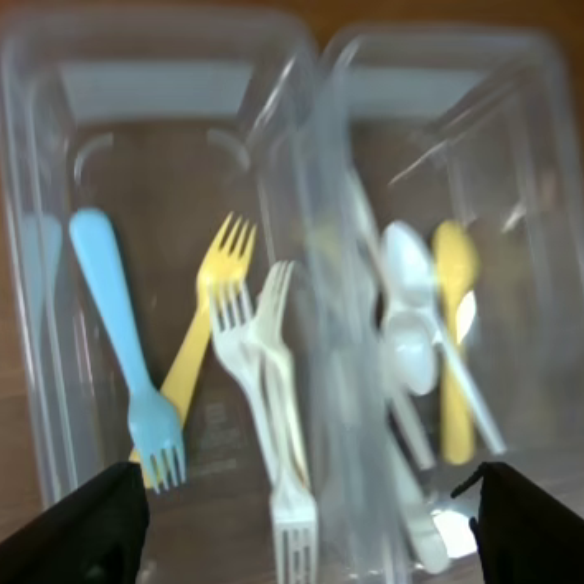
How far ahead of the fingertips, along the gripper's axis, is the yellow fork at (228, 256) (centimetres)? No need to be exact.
Approx. 23 centimetres

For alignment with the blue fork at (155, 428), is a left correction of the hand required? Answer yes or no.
Yes

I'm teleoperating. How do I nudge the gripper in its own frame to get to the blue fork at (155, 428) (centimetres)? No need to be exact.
9 centimetres to the left, 12 centimetres down, 16 centimetres forward

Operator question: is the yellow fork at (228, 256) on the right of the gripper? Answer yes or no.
No

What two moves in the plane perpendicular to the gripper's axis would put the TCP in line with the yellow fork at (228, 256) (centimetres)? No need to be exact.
5 centimetres to the left, 5 centimetres down

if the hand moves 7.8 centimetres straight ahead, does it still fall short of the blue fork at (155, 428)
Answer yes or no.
Yes

